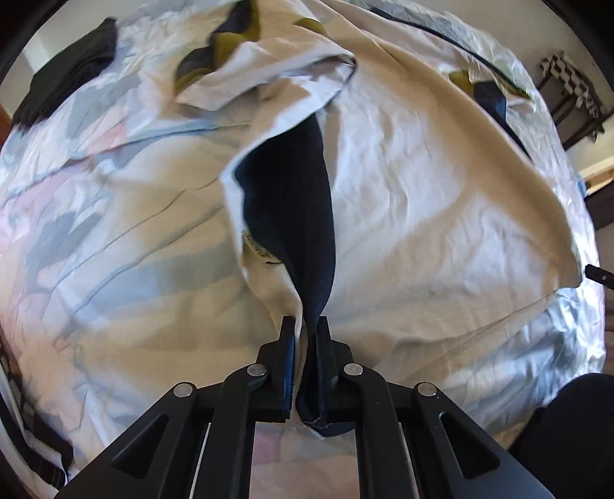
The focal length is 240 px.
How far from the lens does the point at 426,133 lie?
202mm

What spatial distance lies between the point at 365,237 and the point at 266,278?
0.257 ft

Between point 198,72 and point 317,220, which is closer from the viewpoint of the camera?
point 317,220

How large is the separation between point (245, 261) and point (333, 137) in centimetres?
12.8

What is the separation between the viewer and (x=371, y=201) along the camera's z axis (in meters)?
0.177

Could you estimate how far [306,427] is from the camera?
5.47 inches

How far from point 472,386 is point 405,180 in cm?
19.0

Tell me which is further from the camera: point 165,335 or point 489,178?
point 489,178

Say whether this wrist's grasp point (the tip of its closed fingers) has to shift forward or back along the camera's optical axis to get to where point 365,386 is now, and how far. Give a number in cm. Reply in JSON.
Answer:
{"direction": "back", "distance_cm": 6.0}

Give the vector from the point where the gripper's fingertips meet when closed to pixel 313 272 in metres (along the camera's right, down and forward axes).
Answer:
(0.006, -0.028, 0.005)

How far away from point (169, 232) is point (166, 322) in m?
0.073

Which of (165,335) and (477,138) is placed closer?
(165,335)

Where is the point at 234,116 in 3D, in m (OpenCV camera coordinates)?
(-0.069, -0.145, 0.197)

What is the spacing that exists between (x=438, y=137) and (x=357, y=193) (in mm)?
140

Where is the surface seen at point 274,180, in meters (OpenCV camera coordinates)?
(-0.021, -0.060, 0.167)

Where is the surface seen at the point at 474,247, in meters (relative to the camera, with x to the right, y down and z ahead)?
(0.154, -0.013, 0.172)

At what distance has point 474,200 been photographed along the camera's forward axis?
186 mm

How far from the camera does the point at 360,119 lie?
189mm

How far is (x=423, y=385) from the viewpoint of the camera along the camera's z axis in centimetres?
7.0

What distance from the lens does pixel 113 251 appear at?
0.513 ft

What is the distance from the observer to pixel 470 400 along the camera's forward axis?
0.453ft

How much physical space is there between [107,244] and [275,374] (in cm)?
19.0

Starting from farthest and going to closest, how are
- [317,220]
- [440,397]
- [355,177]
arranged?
[355,177] > [317,220] > [440,397]

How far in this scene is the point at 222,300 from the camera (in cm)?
16.5

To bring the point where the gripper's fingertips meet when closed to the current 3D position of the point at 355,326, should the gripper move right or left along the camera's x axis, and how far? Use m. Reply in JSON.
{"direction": "right", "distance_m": 0.037}

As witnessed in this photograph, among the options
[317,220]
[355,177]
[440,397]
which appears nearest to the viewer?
[440,397]

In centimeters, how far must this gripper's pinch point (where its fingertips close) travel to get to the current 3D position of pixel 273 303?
2.5
